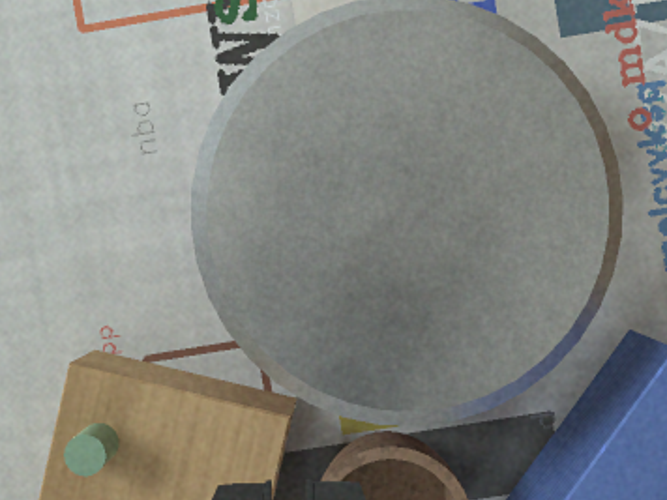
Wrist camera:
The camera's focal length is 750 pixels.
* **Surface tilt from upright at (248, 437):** 90 degrees
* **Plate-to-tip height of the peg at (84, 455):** 0.9 centimetres
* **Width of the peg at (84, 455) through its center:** 0.9 centimetres
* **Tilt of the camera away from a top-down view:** 3 degrees
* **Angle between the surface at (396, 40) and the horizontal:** 0 degrees
